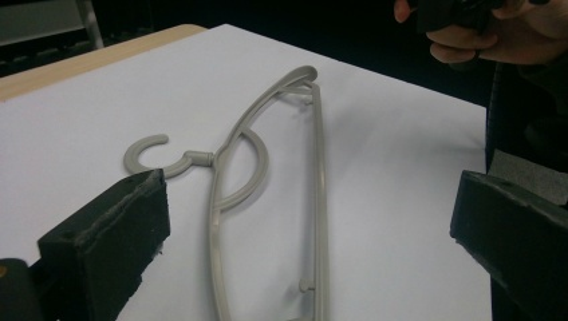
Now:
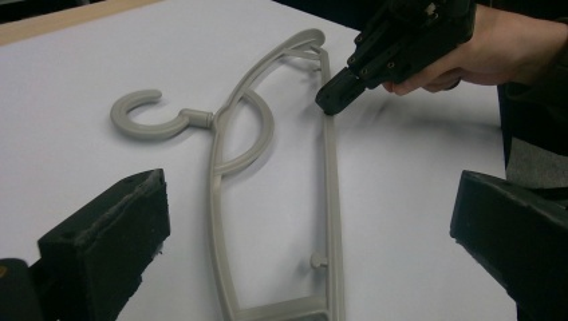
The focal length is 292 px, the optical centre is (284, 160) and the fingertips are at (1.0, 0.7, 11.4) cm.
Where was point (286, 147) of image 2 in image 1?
[279, 181]
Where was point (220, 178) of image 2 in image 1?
[219, 213]
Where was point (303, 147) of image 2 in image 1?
[295, 179]
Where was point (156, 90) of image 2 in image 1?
[163, 135]
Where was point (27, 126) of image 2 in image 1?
[51, 170]
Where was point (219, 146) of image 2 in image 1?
[218, 183]
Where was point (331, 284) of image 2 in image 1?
[317, 305]
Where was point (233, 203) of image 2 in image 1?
[230, 236]
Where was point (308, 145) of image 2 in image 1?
[300, 176]
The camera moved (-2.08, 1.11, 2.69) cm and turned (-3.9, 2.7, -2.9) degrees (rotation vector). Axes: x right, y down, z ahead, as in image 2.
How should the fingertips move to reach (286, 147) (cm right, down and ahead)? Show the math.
Same point in image 1: (279, 181)
Lens distortion: small
Without the rotation = (279, 181) rotated by (3.9, -2.7, 2.9) degrees = (265, 160)
Shift in x = 265 - 286 = -21 px
Pixels from centre = 265 - 284 = -19 px
Depth = (focal length * move right - pixels from centre * move ahead) / shift = (292 * (-2.08) - (-19) * 2.69) / (-21) = (-607.36 - (-51.11)) / (-21) = -556.25 / (-21) = 26.5 cm
Right of the camera = (x - centre x) * depth / focal length = (286 - 284) * 26.5 / 292 = 0.2 cm
Down from the camera = (y - centre y) * depth / focal length = (147 - 160) * 26.5 / 292 = -1.2 cm
Offset = (right, down, depth) - fingertips = (0.2, -1.2, 26.5) - (1.0, 0.7, 11.4) = (-0.8, -1.9, 15.1) cm
Between the fingers? no
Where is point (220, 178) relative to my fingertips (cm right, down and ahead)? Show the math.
Same point in image 1: (219, 213)
Lens distortion: small
Without the rotation = (219, 213) rotated by (3.9, -2.7, 2.9) degrees = (203, 190)
Shift in x = 203 - 220 = -17 px
Pixels from centre = 203 - 284 = -81 px
Depth = (focal length * move right - pixels from centre * move ahead) / shift = (292 * (-2.08) - (-81) * 2.69) / (-17) = (-607.36 - (-217.89)) / (-17) = -389.47 / (-17) = 22.9 cm
Right of the camera = (x - centre x) * depth / focal length = (220 - 284) * 22.9 / 292 = -5.0 cm
Down from the camera = (y - centre y) * depth / focal length = (178 - 160) * 22.9 / 292 = 1.4 cm
Offset = (right, down, depth) - fingertips = (-5.0, 1.4, 22.9) - (1.0, 0.7, 11.4) = (-6.0, 0.7, 11.5) cm
Between the fingers? no
